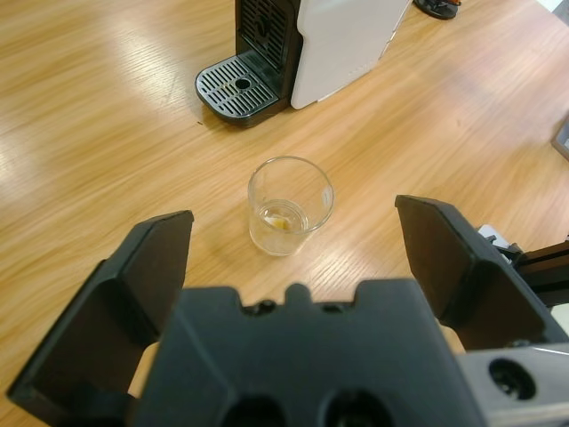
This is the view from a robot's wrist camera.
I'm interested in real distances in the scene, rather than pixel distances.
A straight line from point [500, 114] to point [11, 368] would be 27.3 inches long.
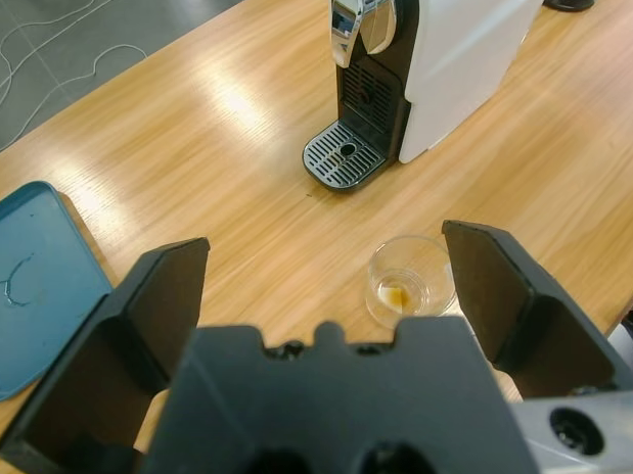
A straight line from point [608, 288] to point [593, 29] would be 16.7 inches long.
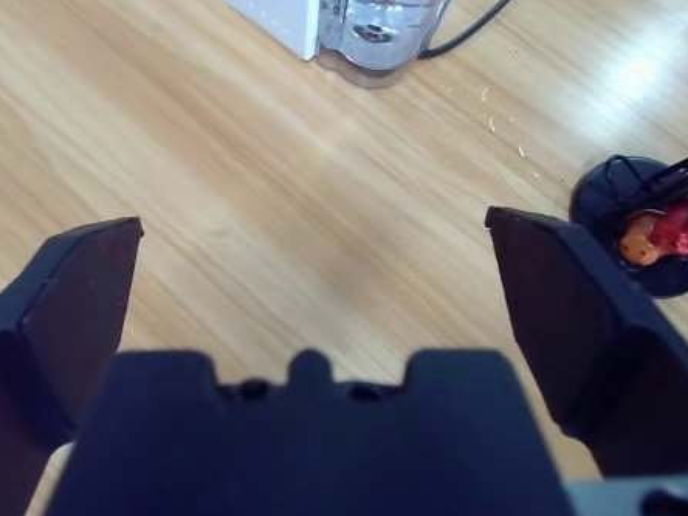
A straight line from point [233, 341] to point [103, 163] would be 6.5 inches long.
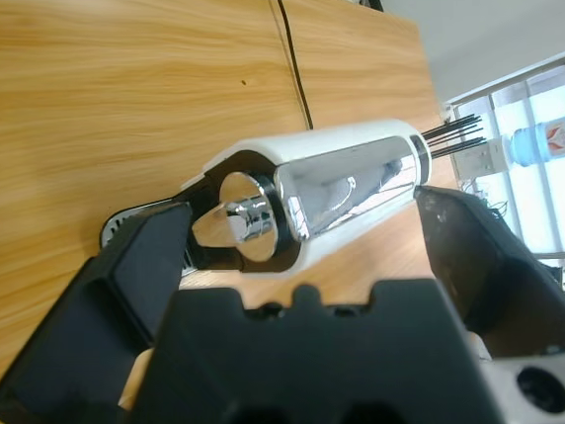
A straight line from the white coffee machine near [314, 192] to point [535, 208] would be 114.5 inches long.
